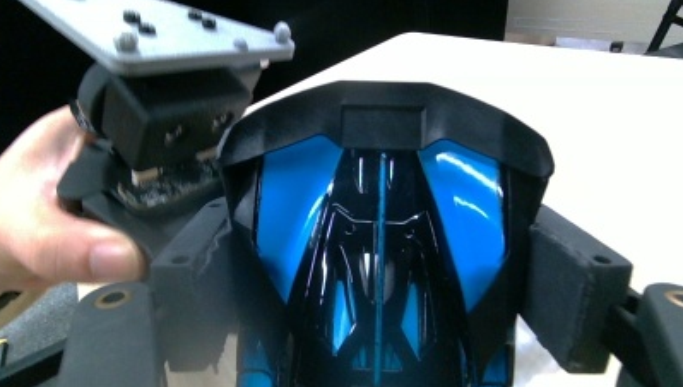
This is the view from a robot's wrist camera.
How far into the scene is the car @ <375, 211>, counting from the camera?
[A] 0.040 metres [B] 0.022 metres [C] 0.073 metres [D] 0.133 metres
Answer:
[C] 0.073 metres
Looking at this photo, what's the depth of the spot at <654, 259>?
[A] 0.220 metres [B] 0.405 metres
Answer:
[A] 0.220 metres
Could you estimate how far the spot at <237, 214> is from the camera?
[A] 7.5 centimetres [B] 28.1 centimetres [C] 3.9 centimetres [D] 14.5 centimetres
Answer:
[A] 7.5 centimetres
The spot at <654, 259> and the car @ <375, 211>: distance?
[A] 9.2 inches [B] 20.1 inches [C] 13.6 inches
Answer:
[A] 9.2 inches
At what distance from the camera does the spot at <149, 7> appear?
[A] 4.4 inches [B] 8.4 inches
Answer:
[A] 4.4 inches
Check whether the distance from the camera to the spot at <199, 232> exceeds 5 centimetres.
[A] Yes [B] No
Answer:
[A] Yes
